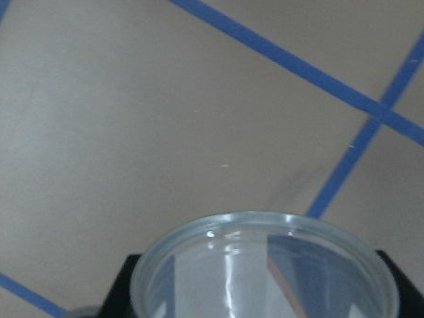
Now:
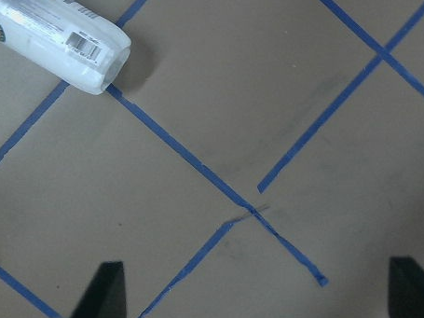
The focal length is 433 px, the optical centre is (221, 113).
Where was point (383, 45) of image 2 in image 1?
[377, 99]
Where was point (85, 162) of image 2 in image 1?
out of view
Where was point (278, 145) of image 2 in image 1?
hidden
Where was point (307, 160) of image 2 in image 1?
hidden
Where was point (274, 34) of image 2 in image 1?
[174, 120]
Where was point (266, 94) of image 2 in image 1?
[185, 222]
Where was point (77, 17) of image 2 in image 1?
out of view
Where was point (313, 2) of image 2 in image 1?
[230, 50]
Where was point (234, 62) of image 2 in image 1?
[119, 180]
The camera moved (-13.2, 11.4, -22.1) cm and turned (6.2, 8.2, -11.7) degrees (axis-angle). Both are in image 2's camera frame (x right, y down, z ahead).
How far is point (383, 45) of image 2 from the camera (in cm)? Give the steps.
Same point in image 1: (377, 99)
Lens distortion: small
Without the rotation = (377, 99) rotated by (-6.2, -8.2, 11.7) degrees = (306, 170)
Disparity in y = 170 - 45 = 125 px
Pixels from centre = 170 - 113 = 57 px
Depth = (focal length * move down - pixels from centre * move ahead) / disparity = (433 * 11.4 - 57 * (-22.1)) / 125 = (4936.2 - (-1259.7)) / 125 = 6195.9 / 125 = 49.6 cm
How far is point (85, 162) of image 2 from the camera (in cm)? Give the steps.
Same point in image 1: out of view, so can't triangulate
Estimated depth ~ 48.5 cm
